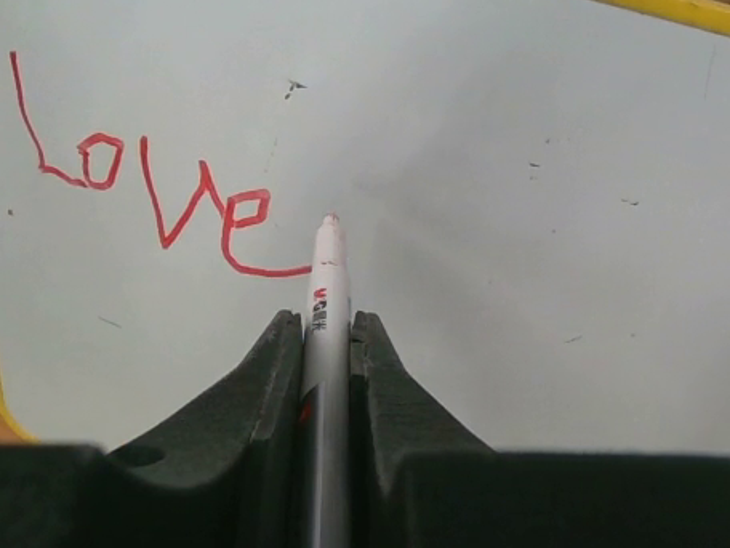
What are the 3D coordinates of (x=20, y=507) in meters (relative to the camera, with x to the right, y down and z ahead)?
(-0.016, 0.011, 0.033)

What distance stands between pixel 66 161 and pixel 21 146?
19mm

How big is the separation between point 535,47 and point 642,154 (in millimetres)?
40

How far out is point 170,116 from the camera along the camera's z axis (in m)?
0.216

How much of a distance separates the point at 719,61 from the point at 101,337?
0.789 feet

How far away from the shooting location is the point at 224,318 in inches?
10.09

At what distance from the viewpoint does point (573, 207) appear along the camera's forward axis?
0.191 m

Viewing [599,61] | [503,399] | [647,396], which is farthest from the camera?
[503,399]

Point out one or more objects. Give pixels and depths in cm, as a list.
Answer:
- marker (327, 260): 16.4 cm

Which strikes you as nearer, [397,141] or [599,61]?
[599,61]

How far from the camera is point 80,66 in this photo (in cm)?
21.6

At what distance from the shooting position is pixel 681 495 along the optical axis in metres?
0.034

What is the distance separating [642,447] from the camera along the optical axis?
0.730 ft

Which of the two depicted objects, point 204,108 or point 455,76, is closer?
point 455,76

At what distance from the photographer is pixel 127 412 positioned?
304mm

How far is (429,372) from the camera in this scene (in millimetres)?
240

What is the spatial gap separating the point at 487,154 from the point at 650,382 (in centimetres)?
8.6

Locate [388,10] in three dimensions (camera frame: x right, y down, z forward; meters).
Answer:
(0.006, -0.070, 0.178)
